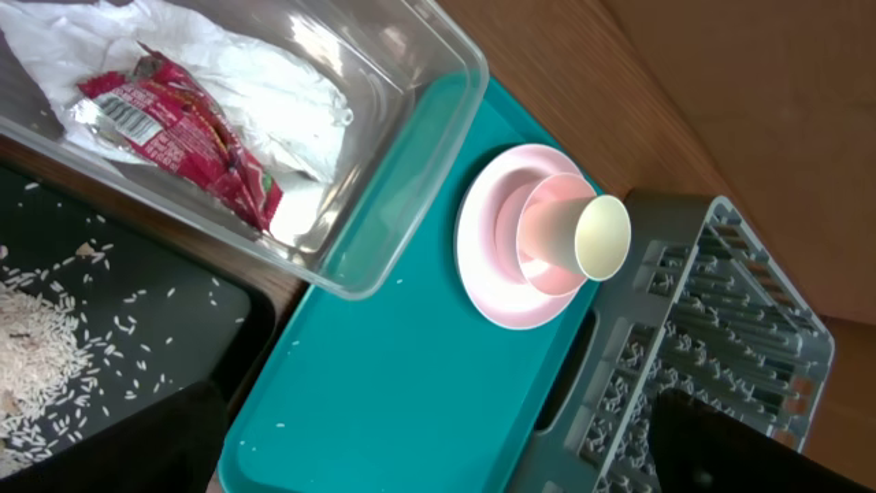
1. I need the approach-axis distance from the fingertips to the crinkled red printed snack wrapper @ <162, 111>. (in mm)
About 183 millimetres.
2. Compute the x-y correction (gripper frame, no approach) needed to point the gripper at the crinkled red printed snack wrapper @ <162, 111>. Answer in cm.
Left: 15.5 centimetres, up: 3.2 centimetres.
